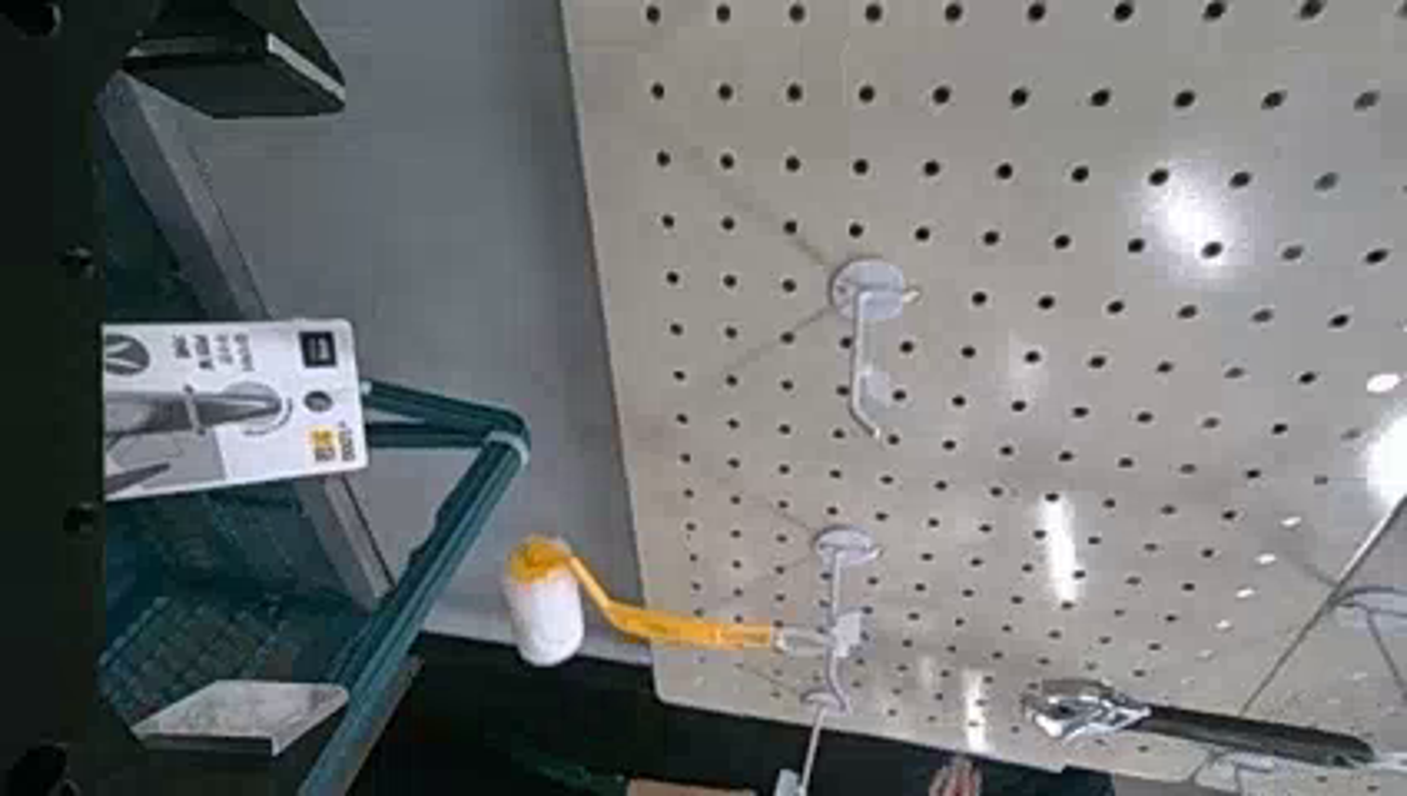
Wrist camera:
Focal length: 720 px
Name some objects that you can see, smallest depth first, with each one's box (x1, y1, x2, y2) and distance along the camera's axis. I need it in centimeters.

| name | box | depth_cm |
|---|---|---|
| white packaged tool | [103, 318, 368, 501] | 27.8 |
| white pegboard | [564, 0, 1407, 779] | 32.0 |
| white pegboard hook | [830, 259, 919, 438] | 33.0 |
| yellow paint roller | [504, 537, 826, 667] | 39.0 |
| green wire basket | [100, 381, 528, 793] | 40.7 |
| white pegboard hook | [777, 524, 879, 796] | 43.5 |

